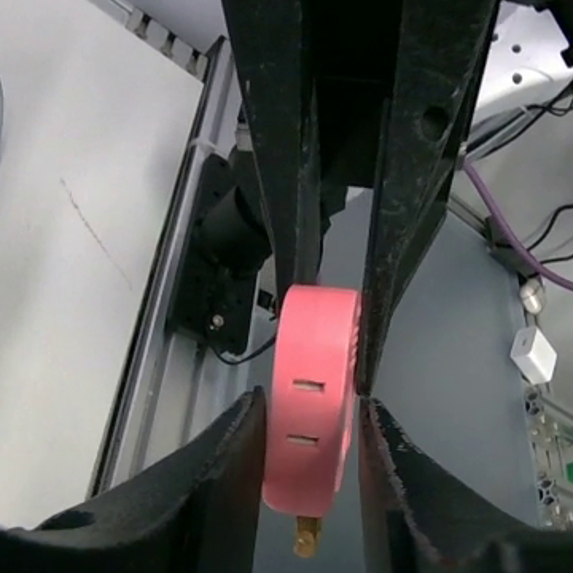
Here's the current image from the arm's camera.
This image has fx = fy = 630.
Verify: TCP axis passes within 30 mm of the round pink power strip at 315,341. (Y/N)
Y
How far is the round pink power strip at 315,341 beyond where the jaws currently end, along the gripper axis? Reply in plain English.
7 mm more.
